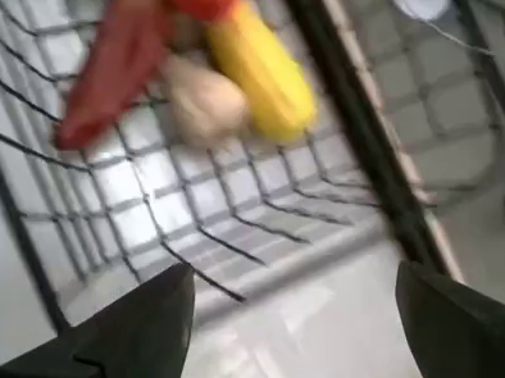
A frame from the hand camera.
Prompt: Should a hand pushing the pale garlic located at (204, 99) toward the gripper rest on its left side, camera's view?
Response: Yes

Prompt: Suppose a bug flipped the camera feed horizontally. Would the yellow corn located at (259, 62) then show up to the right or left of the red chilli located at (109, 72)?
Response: Left

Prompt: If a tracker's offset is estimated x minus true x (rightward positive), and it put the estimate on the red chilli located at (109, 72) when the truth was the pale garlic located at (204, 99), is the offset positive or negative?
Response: Negative

